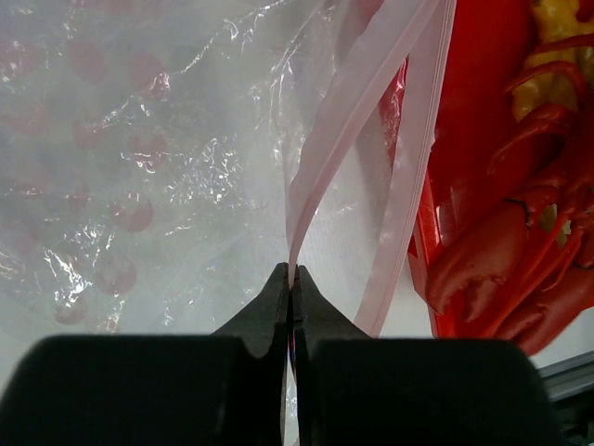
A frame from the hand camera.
Which one's nearer, point 156,254 or point 148,53?

Point 148,53

Say the depth of point 298,60.

0.266 m

camera to point 222,245 distance pls

0.295 m

does the camera sit more than 0.7 m from point 73,187
True or false?

False

